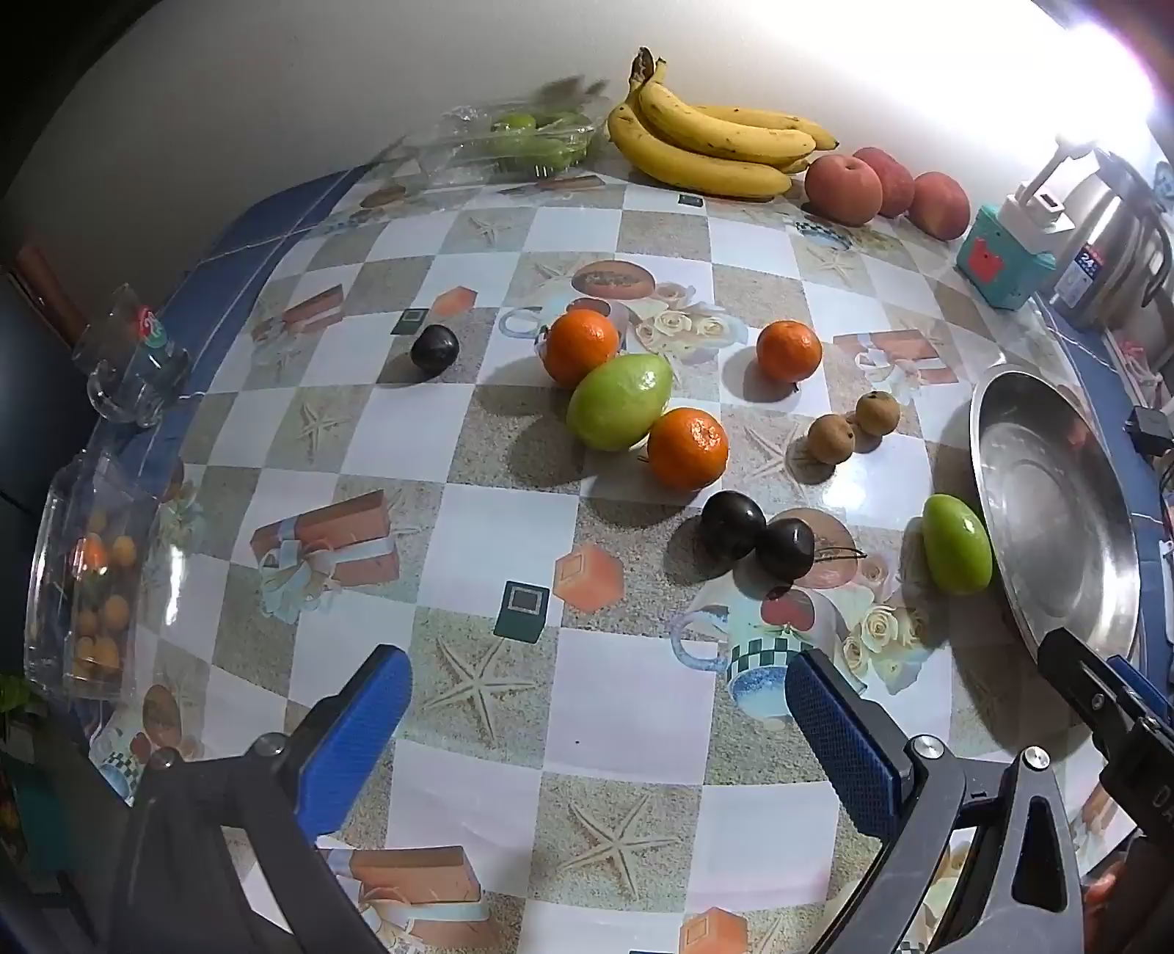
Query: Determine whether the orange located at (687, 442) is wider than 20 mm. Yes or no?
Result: Yes
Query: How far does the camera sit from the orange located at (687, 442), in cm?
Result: It's roughly 18.3 cm from the lens.
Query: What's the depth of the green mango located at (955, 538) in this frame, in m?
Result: Roughly 0.164 m from the viewpoint.
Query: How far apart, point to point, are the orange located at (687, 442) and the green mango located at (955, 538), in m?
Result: It comes to 0.141 m.
